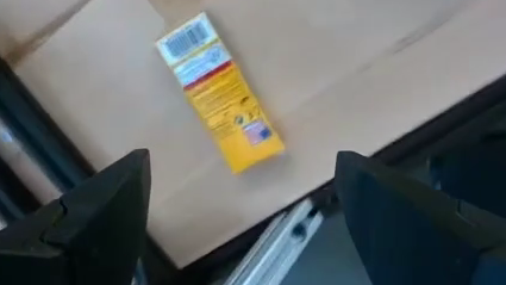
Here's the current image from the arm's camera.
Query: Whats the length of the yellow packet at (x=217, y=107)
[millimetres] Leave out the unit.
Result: 95
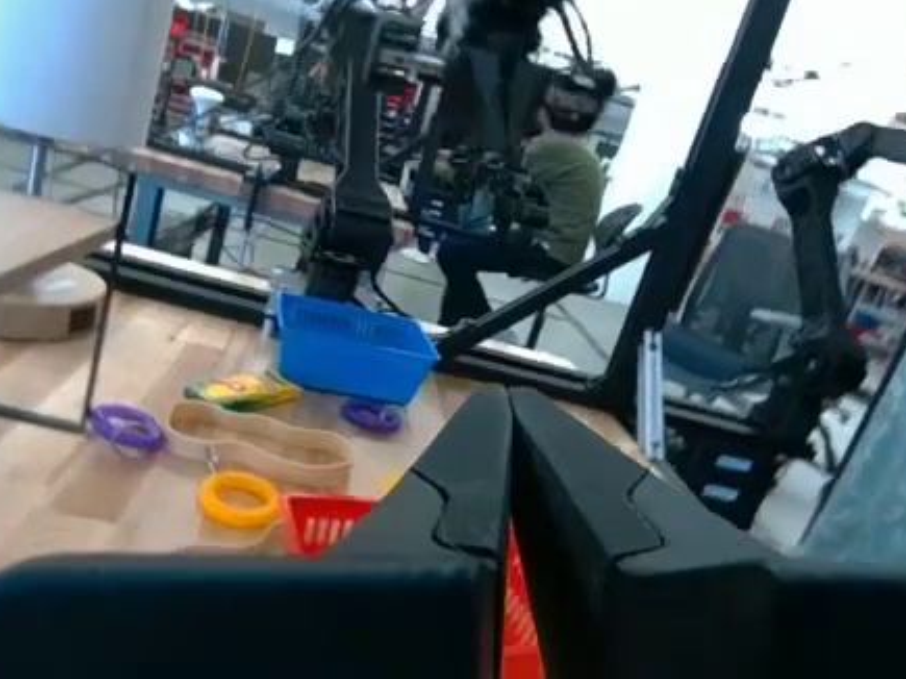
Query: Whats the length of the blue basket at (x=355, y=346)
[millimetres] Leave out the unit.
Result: 144
